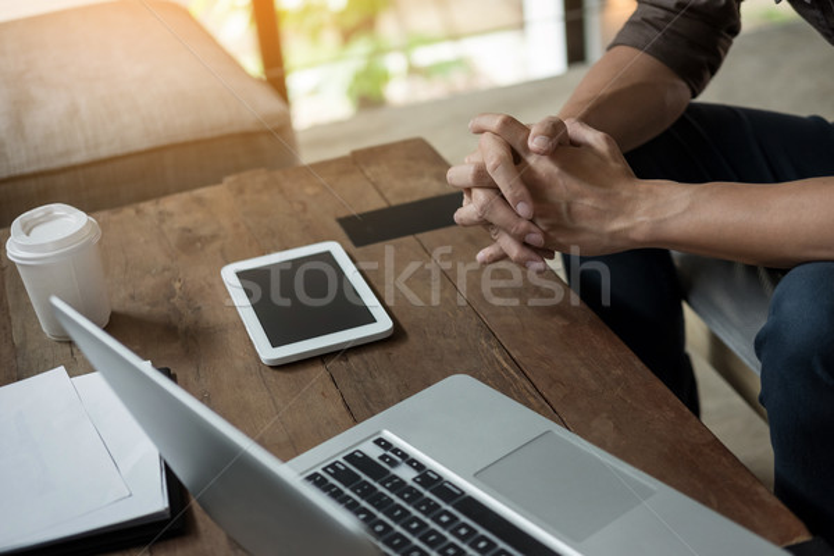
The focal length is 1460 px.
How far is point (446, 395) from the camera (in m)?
1.188
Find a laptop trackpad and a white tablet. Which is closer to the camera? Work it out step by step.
Laptop trackpad: at (565, 485), depth ≈ 108.5 cm
White tablet: at (305, 303), depth ≈ 131.5 cm
Compare the depths: 108.5 < 131.5
Closer to the camera: laptop trackpad
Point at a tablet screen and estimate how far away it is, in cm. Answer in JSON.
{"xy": [303, 299], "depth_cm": 132.2}
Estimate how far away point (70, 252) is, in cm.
126.8
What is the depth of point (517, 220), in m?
1.369
